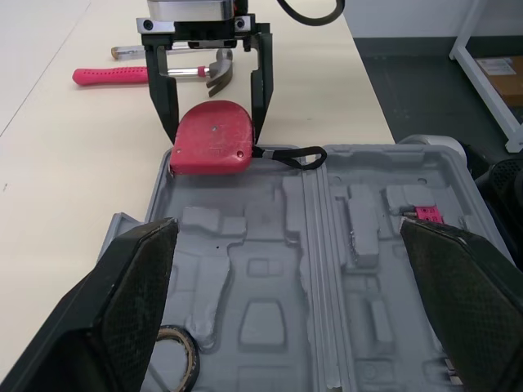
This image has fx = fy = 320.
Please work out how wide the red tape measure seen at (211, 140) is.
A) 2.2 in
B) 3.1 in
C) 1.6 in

A

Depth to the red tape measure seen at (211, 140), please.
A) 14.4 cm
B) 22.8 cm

B

